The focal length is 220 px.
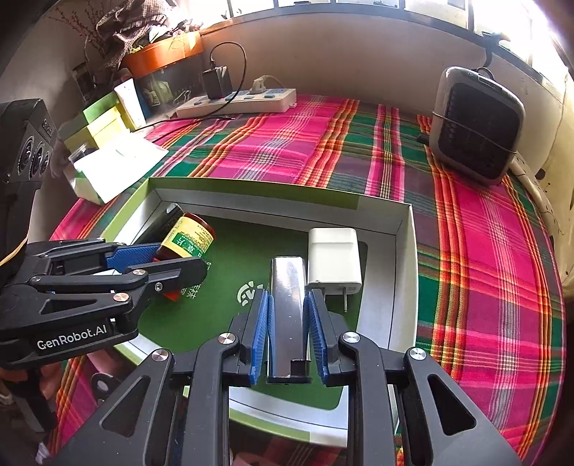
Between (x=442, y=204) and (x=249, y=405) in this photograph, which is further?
(x=442, y=204)

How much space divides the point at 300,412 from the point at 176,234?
0.135 meters

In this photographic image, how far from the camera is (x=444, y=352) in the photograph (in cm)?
10.4

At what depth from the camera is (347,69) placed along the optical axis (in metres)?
0.343

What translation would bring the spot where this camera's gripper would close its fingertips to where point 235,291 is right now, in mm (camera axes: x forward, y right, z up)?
(18, -36, 1)

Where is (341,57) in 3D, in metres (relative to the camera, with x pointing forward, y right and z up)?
(0.327, 0.115, 0.379)

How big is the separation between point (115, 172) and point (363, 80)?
18.84 inches

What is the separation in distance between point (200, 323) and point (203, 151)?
0.228 metres

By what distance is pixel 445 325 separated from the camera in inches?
4.52

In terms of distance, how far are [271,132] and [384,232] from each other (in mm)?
214

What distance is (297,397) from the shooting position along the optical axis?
0.337 ft

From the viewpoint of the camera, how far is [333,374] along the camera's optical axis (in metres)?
0.066

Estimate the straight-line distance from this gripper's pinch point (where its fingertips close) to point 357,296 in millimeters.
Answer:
46

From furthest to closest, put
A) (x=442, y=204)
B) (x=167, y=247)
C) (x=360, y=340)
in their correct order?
(x=442, y=204)
(x=167, y=247)
(x=360, y=340)

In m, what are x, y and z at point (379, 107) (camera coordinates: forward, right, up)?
(0.332, 0.176, 0.250)

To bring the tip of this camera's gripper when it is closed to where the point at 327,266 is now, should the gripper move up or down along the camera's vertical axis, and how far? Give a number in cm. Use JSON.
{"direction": "up", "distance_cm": 2.1}

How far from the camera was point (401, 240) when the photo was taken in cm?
14.1

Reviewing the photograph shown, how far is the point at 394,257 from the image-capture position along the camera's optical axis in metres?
0.148

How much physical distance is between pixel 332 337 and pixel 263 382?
0.063 metres

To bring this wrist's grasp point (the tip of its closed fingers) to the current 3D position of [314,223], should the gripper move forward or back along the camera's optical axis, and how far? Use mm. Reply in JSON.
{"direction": "forward", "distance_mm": 41}

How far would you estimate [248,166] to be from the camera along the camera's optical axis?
234 millimetres

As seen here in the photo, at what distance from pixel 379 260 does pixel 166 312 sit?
161mm

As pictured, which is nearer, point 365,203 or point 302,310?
point 302,310

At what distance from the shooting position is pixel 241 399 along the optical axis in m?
0.104

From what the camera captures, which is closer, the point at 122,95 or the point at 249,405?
the point at 249,405

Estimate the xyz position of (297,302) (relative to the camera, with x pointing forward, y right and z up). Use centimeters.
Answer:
(11.7, 0.7, -3.4)

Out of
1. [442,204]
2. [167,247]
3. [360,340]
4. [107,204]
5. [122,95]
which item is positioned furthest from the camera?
[122,95]
